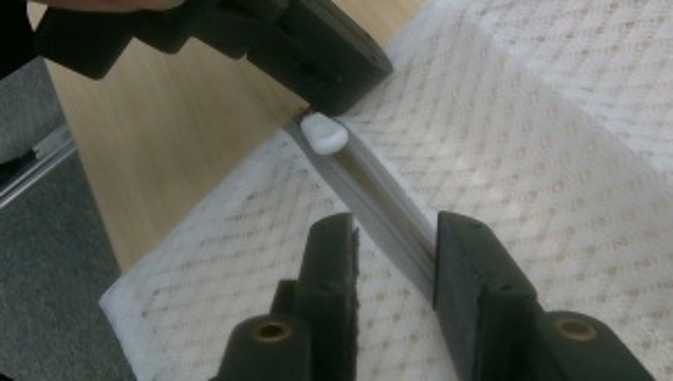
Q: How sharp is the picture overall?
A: It is somewhat soft and grainy, without crisp fine detail.
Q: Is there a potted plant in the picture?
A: No, there isn't one.
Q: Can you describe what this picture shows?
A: Dark gripper jaws reach toward a grey strip with a white piece at its end, lying on a white patterned cloth on a wooden table, with another dark gripper-like device above.
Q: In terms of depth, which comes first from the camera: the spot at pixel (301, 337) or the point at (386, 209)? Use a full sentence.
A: Checking the spot at pixel (301, 337) against the point at (386, 209), the one with less depth is the spot at pixel (301, 337).
